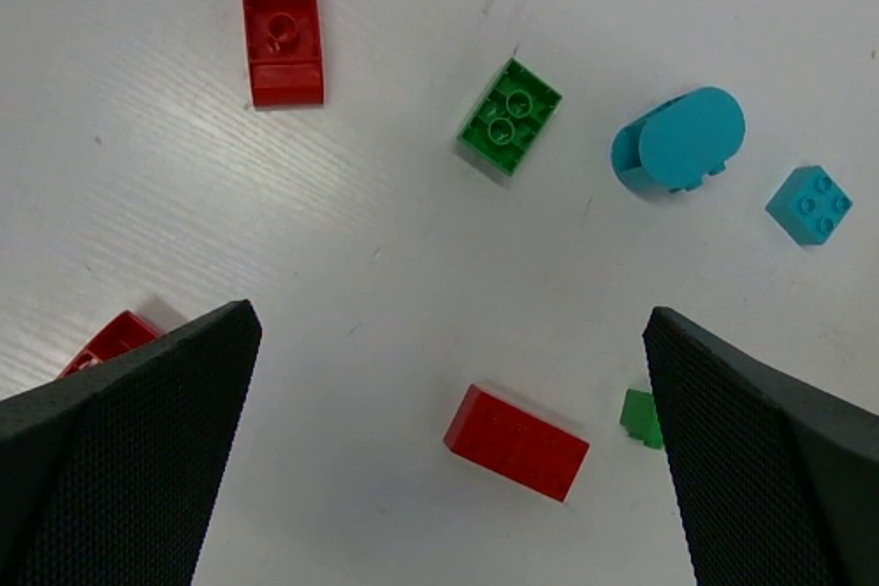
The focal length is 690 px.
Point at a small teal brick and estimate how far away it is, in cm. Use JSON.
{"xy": [811, 205], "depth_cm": 36.8}
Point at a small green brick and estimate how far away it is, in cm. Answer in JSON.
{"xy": [637, 416], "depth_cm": 34.5}
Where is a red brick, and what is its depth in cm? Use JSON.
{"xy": [282, 60], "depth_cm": 30.3}
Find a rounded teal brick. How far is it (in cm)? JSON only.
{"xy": [675, 141], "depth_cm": 33.2}
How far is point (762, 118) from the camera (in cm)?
38.1
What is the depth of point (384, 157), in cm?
32.8
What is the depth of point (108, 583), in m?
0.092
